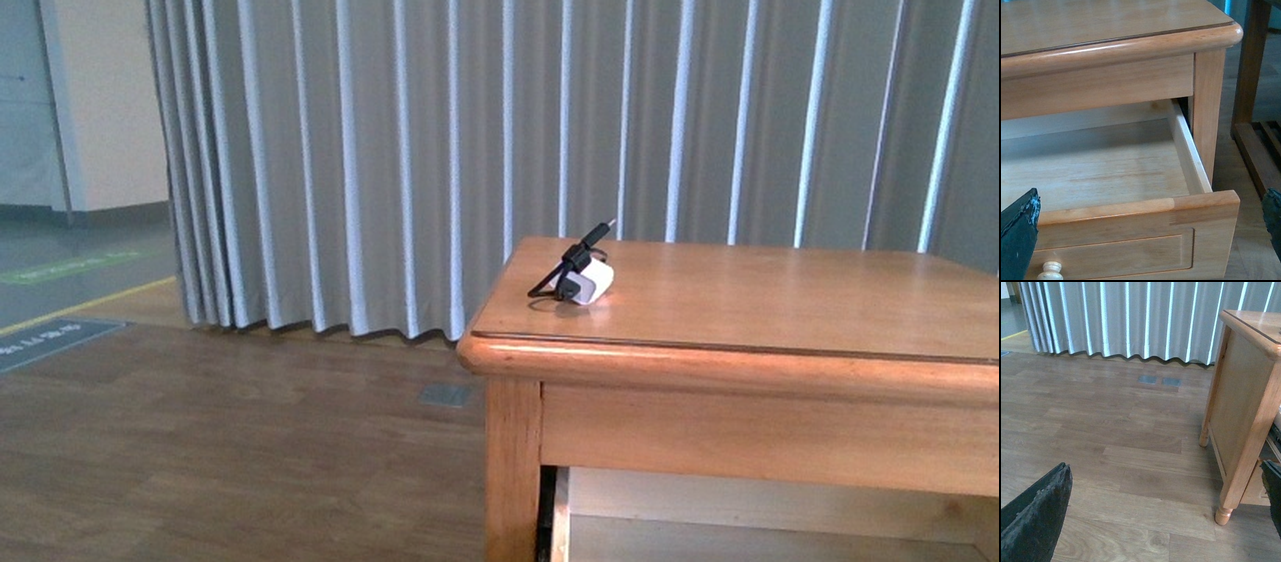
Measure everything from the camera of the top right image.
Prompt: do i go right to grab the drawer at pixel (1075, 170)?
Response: No

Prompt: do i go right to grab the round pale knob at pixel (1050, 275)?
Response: No

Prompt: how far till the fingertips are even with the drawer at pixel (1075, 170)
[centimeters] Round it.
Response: 27 cm

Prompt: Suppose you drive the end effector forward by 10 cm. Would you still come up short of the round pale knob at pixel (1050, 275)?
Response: No

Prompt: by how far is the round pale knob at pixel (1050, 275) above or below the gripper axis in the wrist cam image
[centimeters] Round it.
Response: 18 cm down

